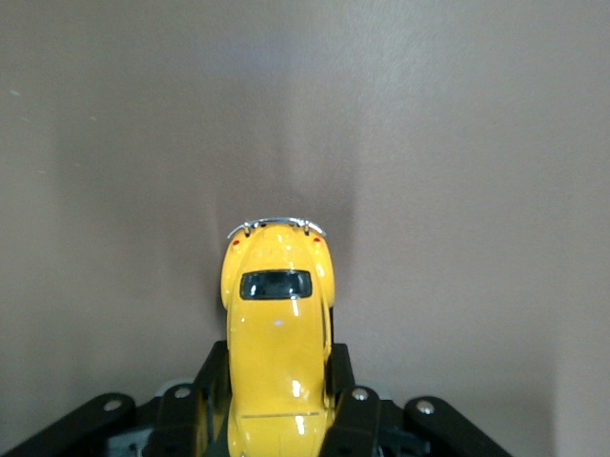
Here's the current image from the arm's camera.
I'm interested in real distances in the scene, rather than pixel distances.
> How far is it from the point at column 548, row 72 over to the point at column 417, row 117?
0.069 metres
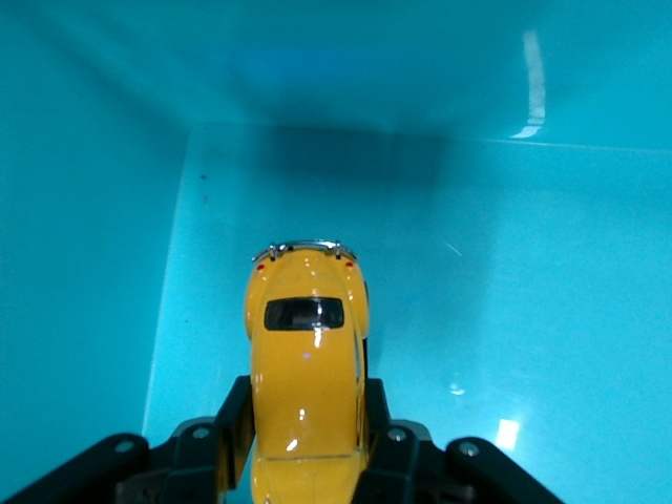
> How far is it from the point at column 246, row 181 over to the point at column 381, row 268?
0.081 metres
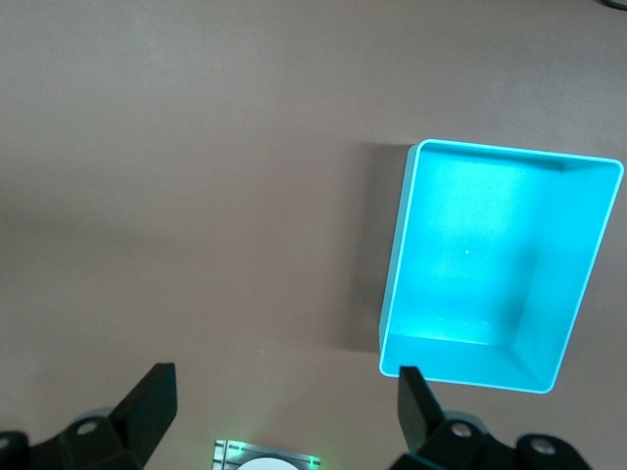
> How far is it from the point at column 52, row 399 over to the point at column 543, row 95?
0.940 metres
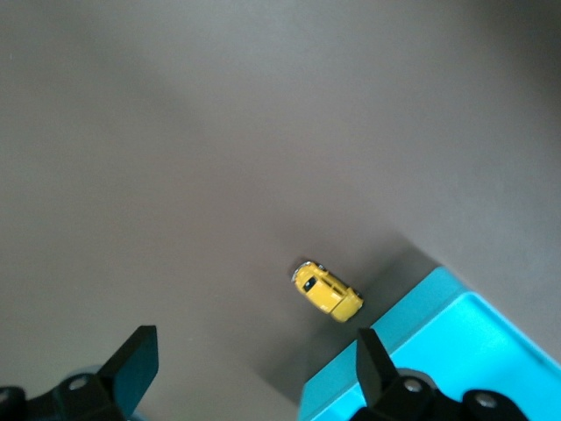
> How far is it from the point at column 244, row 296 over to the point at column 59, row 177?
0.337 metres
